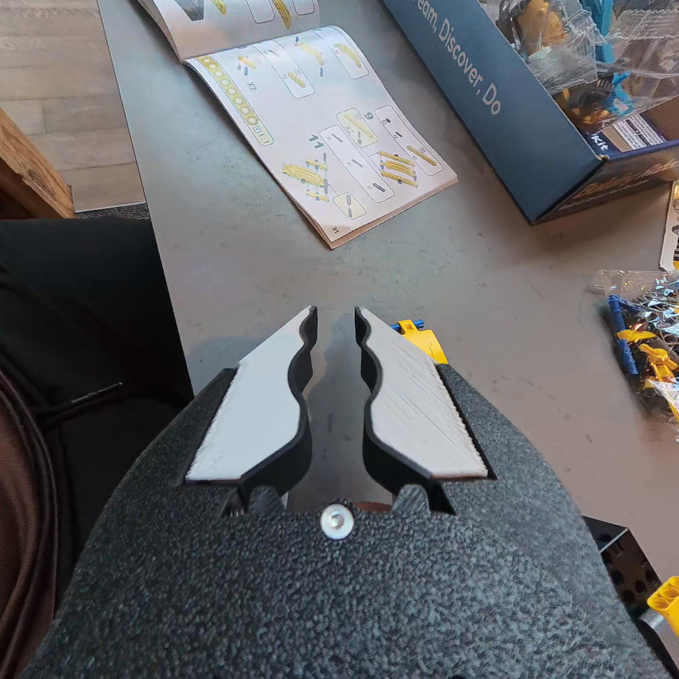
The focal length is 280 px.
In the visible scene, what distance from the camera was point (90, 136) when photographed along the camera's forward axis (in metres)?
0.952

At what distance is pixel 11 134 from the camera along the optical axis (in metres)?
0.675

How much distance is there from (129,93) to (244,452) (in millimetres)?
257

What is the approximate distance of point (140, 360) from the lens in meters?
0.263

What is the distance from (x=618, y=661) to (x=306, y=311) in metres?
0.120

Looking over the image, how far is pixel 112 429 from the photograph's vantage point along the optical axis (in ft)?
0.725

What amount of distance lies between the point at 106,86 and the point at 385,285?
149.7 centimetres

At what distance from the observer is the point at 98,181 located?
2.964 ft

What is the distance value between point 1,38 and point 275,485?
1.883 m

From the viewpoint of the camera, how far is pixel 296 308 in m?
0.167

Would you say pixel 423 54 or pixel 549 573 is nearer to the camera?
pixel 549 573

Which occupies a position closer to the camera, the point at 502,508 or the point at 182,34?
the point at 502,508

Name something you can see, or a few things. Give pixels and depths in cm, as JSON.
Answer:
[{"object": "open white instruction booklet", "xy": [330, 128], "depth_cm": 21.1}, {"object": "dark blue cardboard box", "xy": [514, 121], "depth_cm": 20.6}, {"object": "flat grey table", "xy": [477, 294], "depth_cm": 19.3}]

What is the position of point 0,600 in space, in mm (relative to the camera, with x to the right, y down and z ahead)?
(-175, 135, 147)

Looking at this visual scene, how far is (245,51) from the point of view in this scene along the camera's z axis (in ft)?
0.685

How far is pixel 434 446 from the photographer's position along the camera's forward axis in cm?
7.0

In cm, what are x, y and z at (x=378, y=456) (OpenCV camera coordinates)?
(1.0, 3.0, 7.2)

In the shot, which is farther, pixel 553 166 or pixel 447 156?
pixel 447 156
